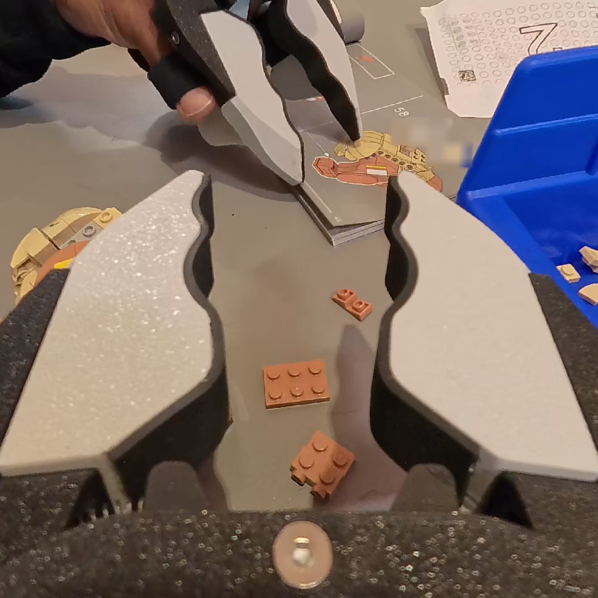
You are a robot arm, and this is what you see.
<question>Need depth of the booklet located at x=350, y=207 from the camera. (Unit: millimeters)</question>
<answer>about 255 mm</answer>
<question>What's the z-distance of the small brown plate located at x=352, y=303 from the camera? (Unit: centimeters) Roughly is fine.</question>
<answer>about 22 cm</answer>
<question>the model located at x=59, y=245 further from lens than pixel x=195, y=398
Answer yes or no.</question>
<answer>yes</answer>
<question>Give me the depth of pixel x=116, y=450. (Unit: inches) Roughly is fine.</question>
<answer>about 3 in</answer>
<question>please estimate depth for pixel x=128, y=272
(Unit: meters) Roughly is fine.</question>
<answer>about 0.09 m</answer>
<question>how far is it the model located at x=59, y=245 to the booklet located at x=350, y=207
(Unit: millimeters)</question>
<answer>about 139 mm</answer>
